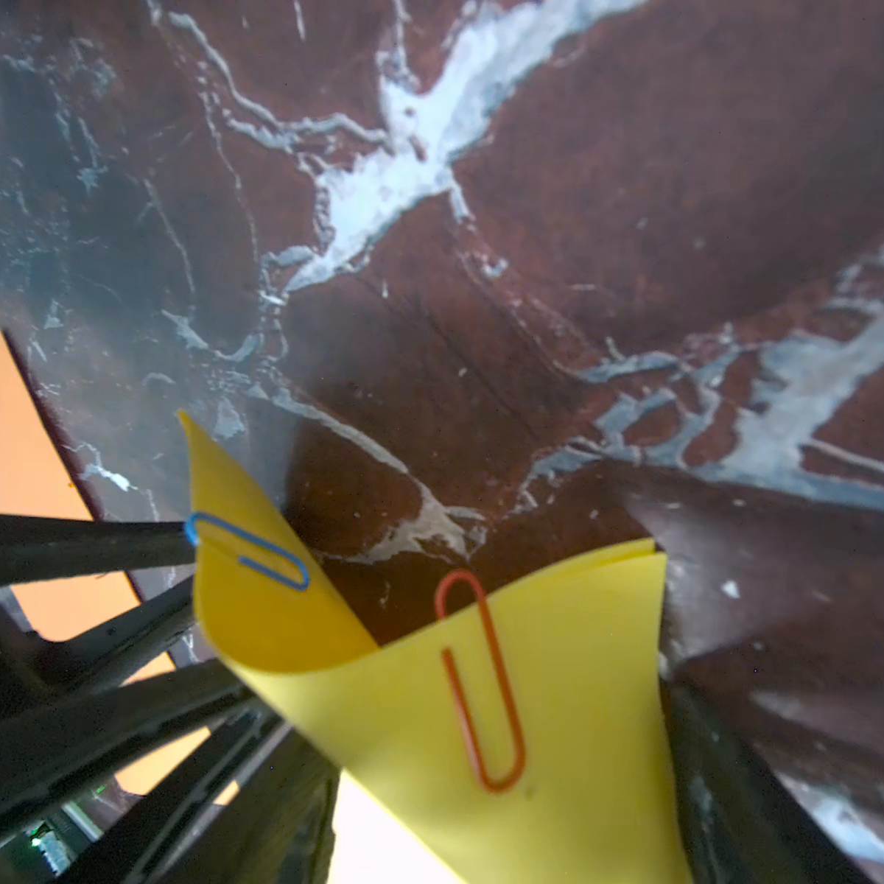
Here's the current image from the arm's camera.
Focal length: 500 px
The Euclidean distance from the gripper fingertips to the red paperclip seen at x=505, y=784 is 1.2 centimeters.
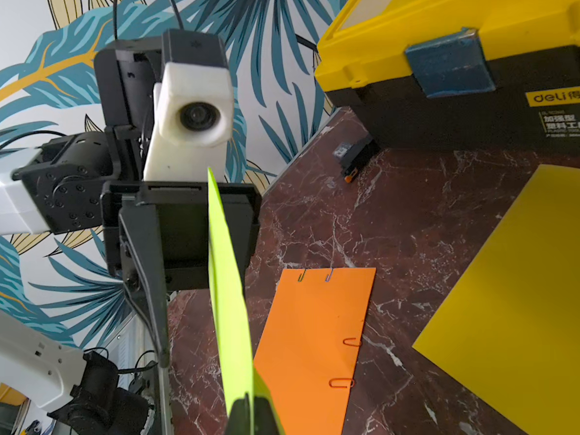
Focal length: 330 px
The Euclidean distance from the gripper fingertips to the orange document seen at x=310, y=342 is 32.4 centimeters.
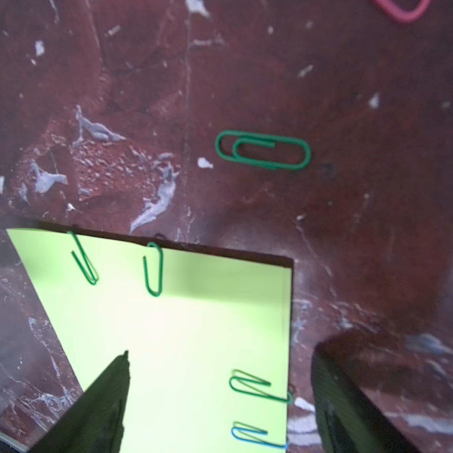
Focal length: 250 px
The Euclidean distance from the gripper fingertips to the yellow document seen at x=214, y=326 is 1.7 centimeters.
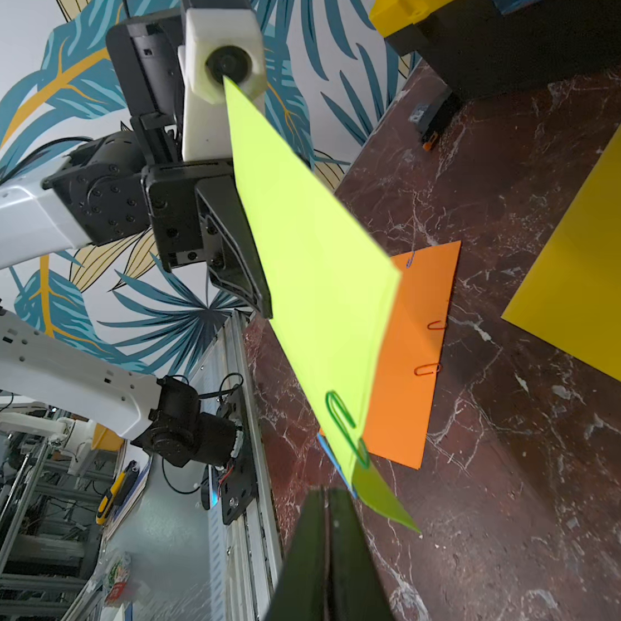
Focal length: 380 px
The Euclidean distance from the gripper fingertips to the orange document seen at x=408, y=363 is 29.3 centimeters.
